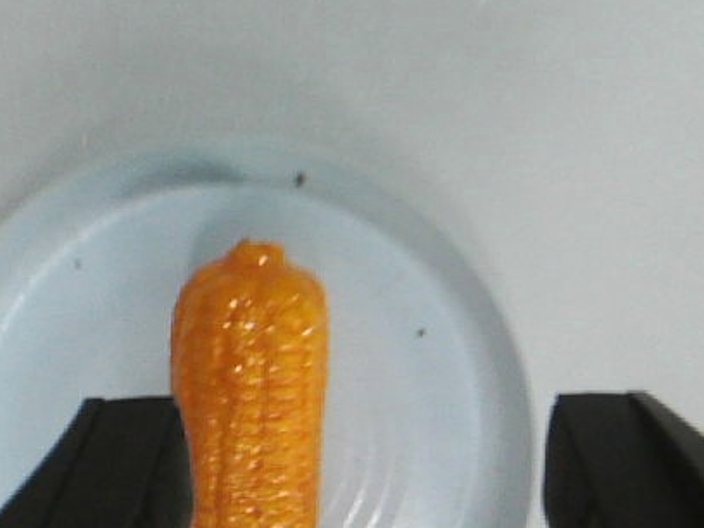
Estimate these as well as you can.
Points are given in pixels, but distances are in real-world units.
(1) How far off is the spot at (447, 182) from the spot at (444, 33)? Round it.
Solution: 4 centimeters.
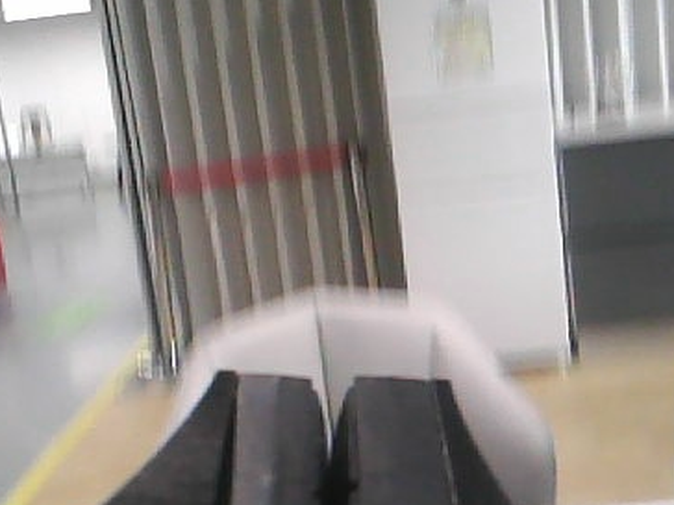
(2) How far off is the spot at (310, 417) from the spot at (552, 476)? Round it.
Solution: 101 centimeters.
